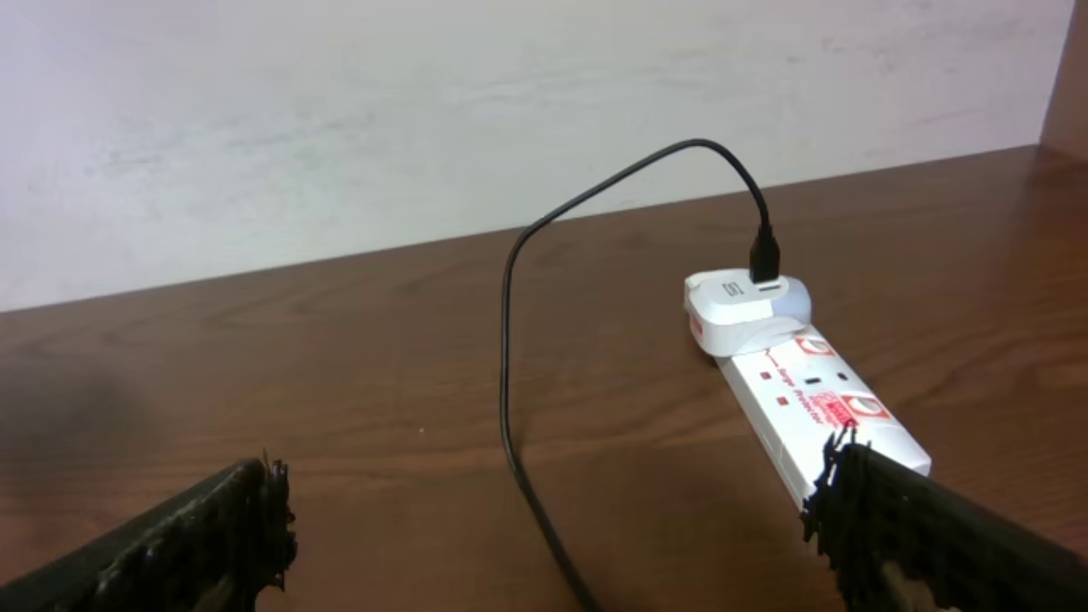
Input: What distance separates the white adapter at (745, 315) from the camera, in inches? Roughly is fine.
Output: Close to 13 in.
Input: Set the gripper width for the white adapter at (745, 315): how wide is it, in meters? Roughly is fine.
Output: About 0.08 m across.
